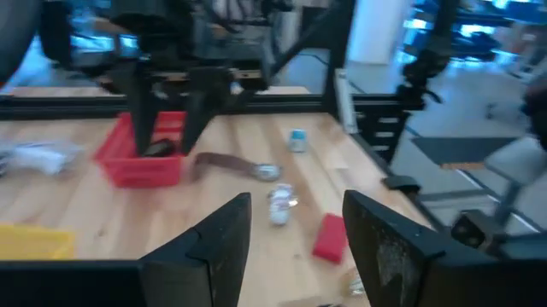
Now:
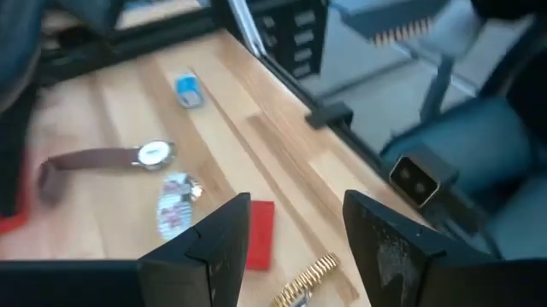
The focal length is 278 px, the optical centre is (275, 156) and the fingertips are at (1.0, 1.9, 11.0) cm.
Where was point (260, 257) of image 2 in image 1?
[336, 251]
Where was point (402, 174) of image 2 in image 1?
[459, 229]
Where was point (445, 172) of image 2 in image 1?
[495, 230]
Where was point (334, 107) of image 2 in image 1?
[404, 178]
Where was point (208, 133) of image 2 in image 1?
[305, 170]
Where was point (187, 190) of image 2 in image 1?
[287, 199]
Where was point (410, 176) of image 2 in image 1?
[466, 231]
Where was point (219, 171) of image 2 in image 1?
[310, 194]
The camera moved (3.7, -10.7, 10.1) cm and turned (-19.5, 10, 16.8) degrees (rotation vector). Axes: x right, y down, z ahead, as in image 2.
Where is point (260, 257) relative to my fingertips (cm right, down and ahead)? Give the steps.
In image 1: (336, 251)
Lens distortion: small
Corrected for the turn = (336, 251) rotated by (19.5, -10, -16.8) degrees = (295, 140)
Parallax in y = 140 - 257 = -117 px
Pixels from centre = 140 - 156 = -16 px
Depth = (focal length * move down - pixels from centre * move ahead) / parallax = (278 * (-10.7) - (-16) * 10.1) / (-117) = (-2974.6 - (-161.6)) / (-117) = -2813 / (-117) = 24.0 cm
Right of the camera = (x - centre x) * depth / focal length = (260 - 275) * 24.0 / 278 = -1.3 cm
Down from the camera = (y - centre y) * depth / focal length = (257 - 156) * 24.0 / 278 = 8.7 cm
From the fingertips = (right, down, depth) - fingertips = (-1.3, 8.7, 24.0) - (1.0, 1.9, 11.0) = (-2.3, 6.8, 13.0) cm
Would closing now pinch that exact spot? no
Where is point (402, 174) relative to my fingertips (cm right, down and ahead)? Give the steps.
In image 1: (459, 229)
Lens distortion: small
Corrected for the turn = (459, 229) rotated by (19.5, -10, -16.8) degrees = (395, 87)
Parallax in y = 87 - 174 = -87 px
Pixels from centre = 87 - 156 = -69 px
Depth = (focal length * move down - pixels from centre * move ahead) / parallax = (278 * (-10.7) - (-69) * 10.1) / (-87) = (-2974.6 - (-696.9)) / (-87) = -2277.7 / (-87) = 26.2 cm
Right of the camera = (x - centre x) * depth / focal length = (402 - 275) * 26.2 / 278 = 12.0 cm
Down from the camera = (y - centre y) * depth / focal length = (174 - 156) * 26.2 / 278 = 1.7 cm
From the fingertips = (right, down, depth) - fingertips = (12.0, 1.7, 26.2) - (1.0, 1.9, 11.0) = (11.0, -0.2, 15.2) cm
Would closing now pinch that exact spot? no
